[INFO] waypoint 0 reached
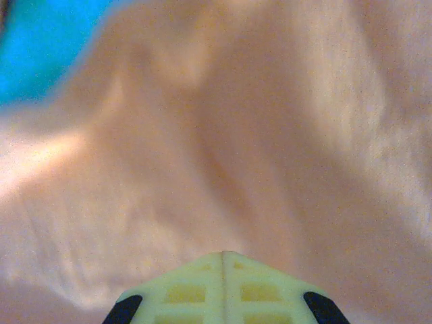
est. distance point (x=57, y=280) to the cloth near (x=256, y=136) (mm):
198
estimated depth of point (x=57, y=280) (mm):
211
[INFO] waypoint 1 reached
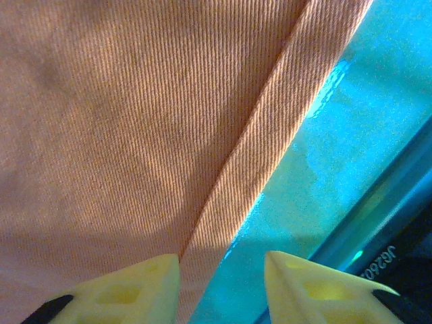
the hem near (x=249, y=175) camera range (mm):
106
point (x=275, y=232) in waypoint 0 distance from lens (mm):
150
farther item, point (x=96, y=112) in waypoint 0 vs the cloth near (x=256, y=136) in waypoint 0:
point (x=96, y=112) in waypoint 0
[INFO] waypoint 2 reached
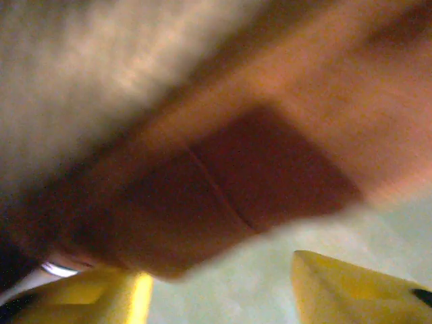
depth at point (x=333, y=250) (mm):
103
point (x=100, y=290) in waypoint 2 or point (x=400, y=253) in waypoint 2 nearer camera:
point (x=100, y=290) in waypoint 2
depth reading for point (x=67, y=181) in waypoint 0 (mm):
189
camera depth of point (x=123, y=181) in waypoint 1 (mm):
113
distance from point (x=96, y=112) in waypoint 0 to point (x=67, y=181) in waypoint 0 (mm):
58
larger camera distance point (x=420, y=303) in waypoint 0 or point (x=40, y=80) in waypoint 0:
point (x=40, y=80) in waypoint 0
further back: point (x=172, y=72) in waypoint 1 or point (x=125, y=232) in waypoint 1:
point (x=125, y=232) in waypoint 1
